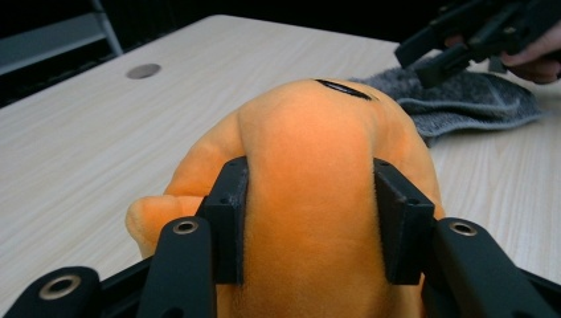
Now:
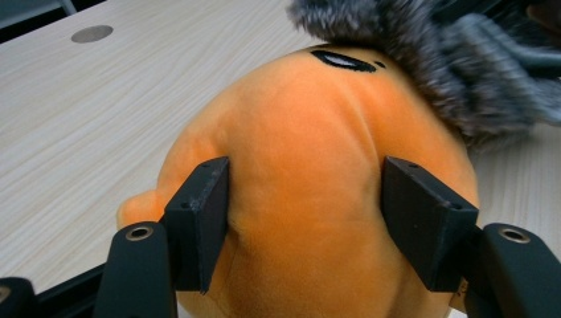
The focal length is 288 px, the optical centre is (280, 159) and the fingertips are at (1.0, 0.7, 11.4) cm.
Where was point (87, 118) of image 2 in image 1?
[142, 144]
